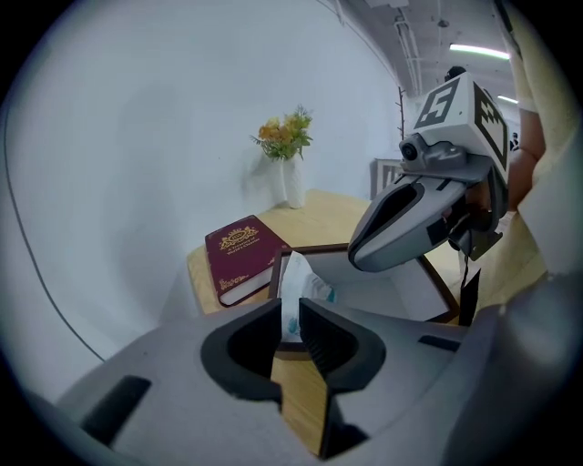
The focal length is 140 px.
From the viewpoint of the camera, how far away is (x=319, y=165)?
25.73 inches

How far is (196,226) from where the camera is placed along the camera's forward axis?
36.3cm

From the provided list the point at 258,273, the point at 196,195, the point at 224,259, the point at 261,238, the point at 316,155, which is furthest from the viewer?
the point at 316,155

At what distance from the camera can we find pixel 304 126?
35.3 centimetres

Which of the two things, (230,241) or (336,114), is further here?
(336,114)

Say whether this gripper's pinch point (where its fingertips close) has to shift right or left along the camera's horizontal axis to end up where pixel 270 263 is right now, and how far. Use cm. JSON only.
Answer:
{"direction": "left", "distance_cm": 4.5}

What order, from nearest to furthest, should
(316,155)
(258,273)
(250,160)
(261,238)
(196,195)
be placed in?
(258,273) → (261,238) → (196,195) → (250,160) → (316,155)

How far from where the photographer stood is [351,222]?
0.389m

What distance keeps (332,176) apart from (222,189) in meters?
0.614

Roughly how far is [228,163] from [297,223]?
288 mm

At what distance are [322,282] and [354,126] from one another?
3.567ft

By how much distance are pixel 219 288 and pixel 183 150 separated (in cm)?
36.5

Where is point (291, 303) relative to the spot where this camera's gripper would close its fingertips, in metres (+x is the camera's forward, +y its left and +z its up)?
(0.018, 0.007, -0.017)

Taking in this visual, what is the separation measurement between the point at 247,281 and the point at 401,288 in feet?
0.831

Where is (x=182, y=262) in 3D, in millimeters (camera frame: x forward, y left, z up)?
(356, 334, -92)

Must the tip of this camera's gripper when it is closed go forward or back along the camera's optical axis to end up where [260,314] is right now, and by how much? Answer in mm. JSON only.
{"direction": "back", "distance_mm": 36}

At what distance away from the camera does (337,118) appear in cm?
63.6

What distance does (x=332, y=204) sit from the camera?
0.501 metres

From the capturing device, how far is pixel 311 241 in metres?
0.343

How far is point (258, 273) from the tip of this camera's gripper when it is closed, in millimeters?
131

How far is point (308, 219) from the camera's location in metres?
0.430

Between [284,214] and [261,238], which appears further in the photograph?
[284,214]

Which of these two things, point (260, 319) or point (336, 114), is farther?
point (336, 114)

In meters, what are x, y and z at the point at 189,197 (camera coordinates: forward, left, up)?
(0.330, 0.284, 0.099)

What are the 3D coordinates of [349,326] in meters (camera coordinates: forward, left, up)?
(0.060, -0.030, -0.049)

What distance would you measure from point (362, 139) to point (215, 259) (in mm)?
1229

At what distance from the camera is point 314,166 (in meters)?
0.633
